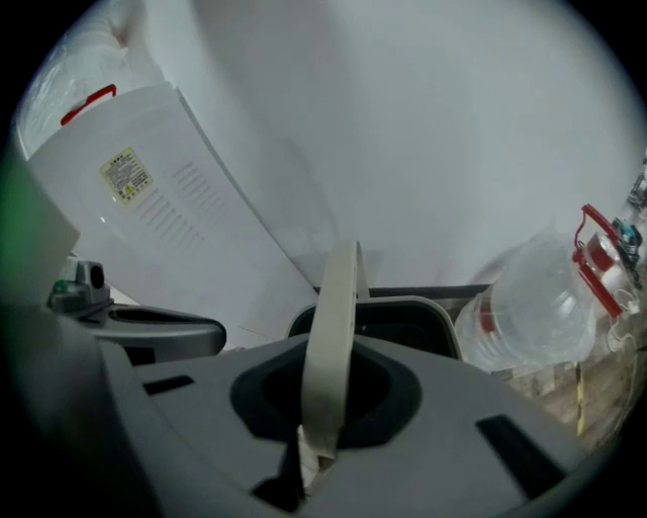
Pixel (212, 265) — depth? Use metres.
0.238 m.

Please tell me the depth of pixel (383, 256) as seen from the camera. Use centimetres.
39.4 cm.

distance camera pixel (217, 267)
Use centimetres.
24.8 cm.

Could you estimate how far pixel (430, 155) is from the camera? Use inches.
7.1 in.

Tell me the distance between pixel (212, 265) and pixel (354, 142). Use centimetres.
31.2 cm.

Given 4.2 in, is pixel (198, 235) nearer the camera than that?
No.

